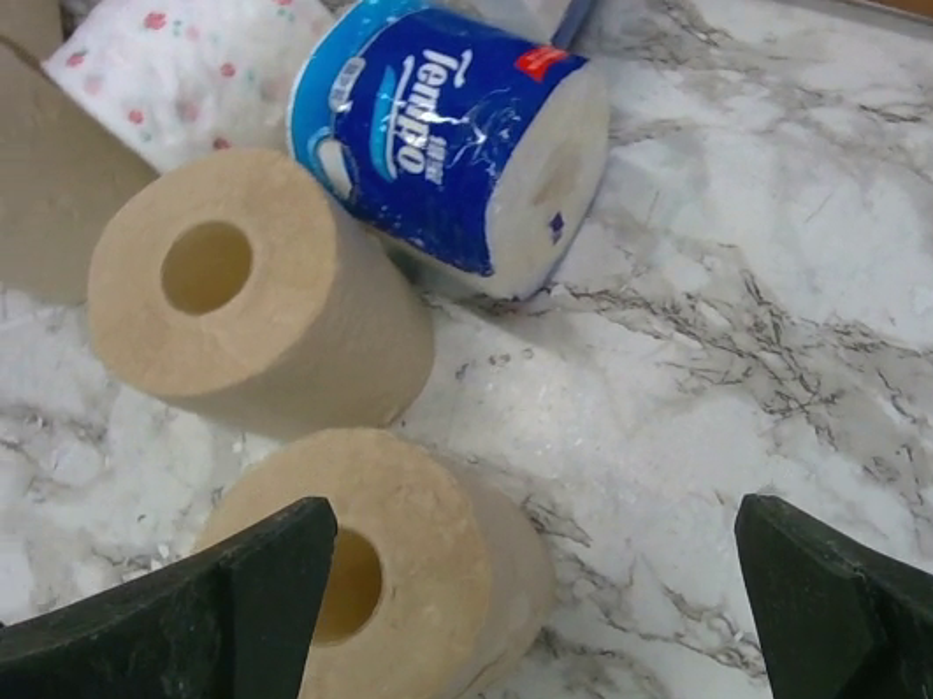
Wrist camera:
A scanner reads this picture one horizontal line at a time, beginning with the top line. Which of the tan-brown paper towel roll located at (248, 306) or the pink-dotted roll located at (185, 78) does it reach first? the pink-dotted roll
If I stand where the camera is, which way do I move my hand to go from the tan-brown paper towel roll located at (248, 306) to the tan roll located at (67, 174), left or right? left
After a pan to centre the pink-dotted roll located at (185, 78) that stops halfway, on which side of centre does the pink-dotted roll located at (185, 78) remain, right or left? left
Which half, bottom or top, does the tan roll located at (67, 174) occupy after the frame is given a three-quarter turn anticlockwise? top
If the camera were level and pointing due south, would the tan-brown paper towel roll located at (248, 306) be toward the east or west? east
